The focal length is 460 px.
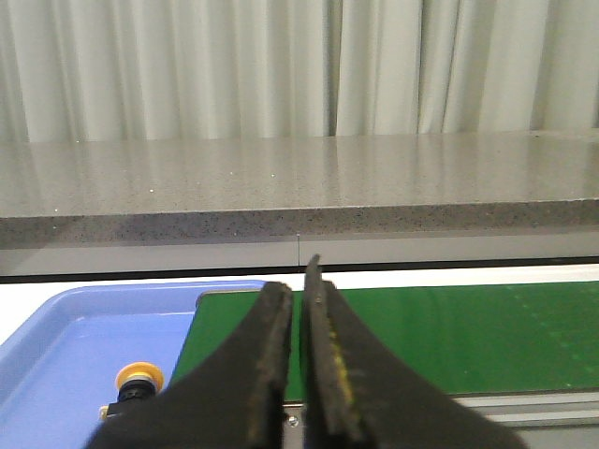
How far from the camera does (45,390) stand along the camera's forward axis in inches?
16.60

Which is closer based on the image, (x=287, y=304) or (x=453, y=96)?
(x=287, y=304)

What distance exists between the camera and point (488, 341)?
36.3 cm

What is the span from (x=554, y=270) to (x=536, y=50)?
700mm

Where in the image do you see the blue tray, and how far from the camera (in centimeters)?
(56, 327), 50.4 centimeters

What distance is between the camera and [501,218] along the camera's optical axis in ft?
2.013

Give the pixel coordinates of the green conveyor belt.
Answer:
(449, 331)

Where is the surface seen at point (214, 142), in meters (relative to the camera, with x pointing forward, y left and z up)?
(1.132, 0.211, 0.151)

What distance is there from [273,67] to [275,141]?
177 millimetres

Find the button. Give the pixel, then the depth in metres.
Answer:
(137, 385), 0.373 metres

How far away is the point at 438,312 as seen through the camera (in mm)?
406

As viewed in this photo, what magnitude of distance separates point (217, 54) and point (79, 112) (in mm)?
384

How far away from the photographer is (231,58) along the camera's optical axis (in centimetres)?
112.6

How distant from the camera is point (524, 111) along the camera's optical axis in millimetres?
1149

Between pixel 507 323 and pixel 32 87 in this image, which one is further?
pixel 32 87

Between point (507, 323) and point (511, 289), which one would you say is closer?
point (507, 323)

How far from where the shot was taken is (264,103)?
1.132 meters

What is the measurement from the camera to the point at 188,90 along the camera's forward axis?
1.150 m

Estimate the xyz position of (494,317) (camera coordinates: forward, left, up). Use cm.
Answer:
(39.6, -16.7, -9.8)

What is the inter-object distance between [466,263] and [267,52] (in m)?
0.709
